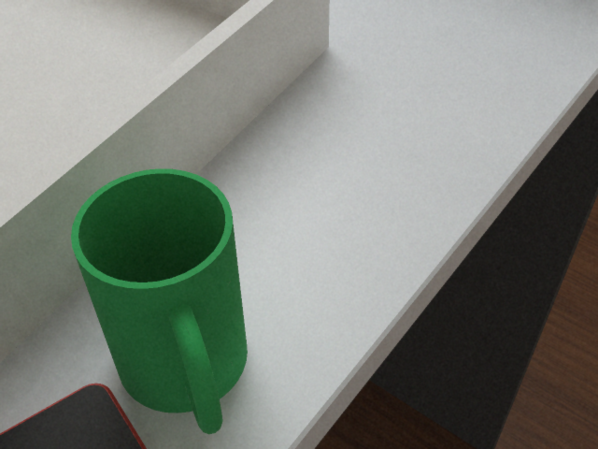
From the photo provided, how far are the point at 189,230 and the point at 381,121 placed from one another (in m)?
0.20

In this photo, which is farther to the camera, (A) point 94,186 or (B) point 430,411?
(B) point 430,411

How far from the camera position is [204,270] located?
0.30 m

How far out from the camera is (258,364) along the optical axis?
0.38m

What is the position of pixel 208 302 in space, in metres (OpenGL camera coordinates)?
(-0.037, -0.032, -0.314)

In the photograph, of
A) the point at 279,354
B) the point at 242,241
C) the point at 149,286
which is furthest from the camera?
the point at 242,241

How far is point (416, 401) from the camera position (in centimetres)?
126.1

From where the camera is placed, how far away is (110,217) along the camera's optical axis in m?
0.34

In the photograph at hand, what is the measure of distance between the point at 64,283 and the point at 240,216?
108 millimetres

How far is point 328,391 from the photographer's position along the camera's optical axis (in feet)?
1.22

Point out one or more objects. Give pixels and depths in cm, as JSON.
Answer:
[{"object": "mug", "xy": [143, 316], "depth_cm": 30.5}]

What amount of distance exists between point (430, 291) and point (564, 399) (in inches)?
38.27

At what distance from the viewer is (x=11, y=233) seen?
354mm

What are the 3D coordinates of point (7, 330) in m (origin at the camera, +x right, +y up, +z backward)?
(-0.146, -0.053, -0.380)

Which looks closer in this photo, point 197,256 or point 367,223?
point 197,256

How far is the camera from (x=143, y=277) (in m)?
0.38

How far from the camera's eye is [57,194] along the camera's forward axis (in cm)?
37.0

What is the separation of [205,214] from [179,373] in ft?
0.24
